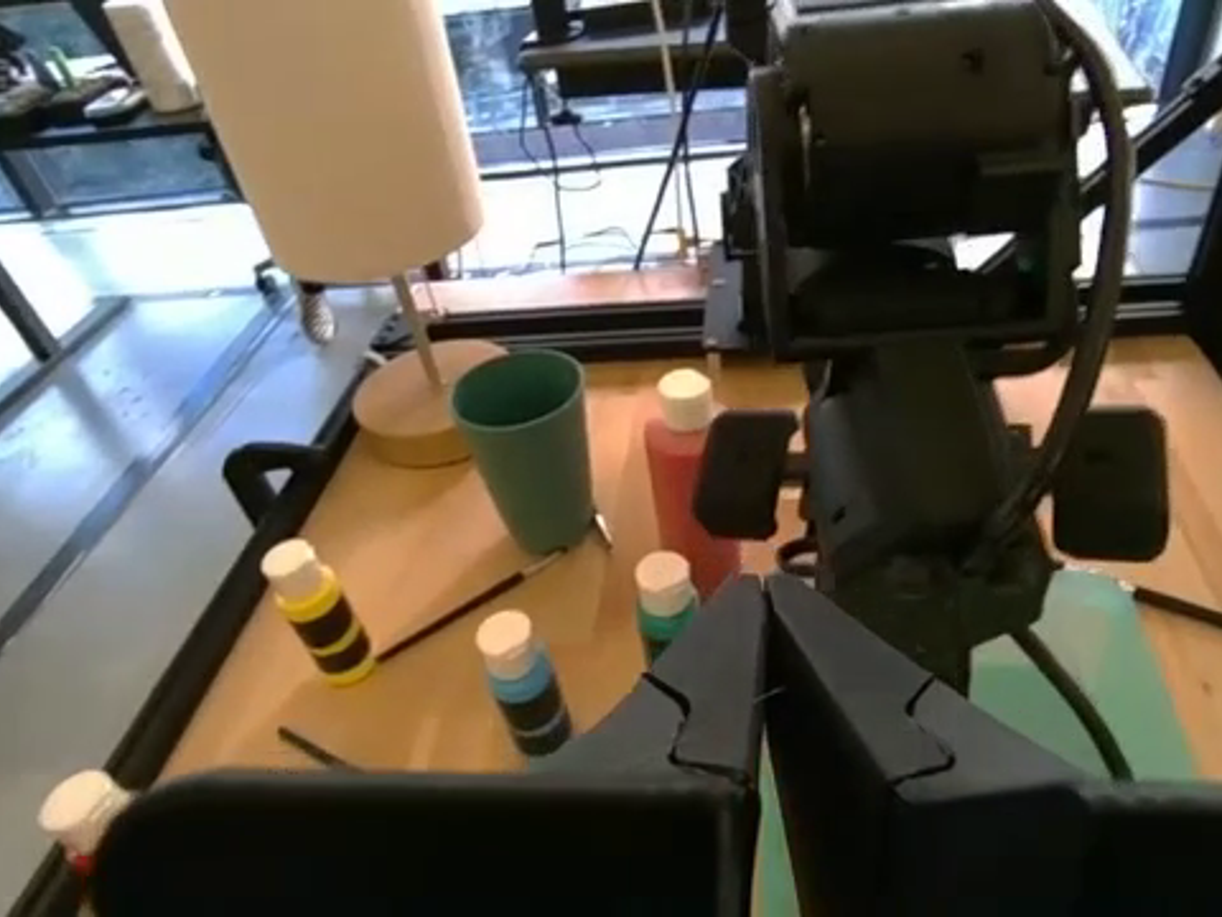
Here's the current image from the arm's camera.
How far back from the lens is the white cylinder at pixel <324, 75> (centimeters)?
around 47 centimeters

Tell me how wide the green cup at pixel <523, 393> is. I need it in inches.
around 3 inches

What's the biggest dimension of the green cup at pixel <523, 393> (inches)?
around 5 inches

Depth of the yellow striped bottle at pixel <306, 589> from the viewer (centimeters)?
around 46 centimeters

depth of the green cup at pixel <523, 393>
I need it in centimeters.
around 55 centimeters

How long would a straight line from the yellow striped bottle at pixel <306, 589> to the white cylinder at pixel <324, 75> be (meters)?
around 0.30 meters

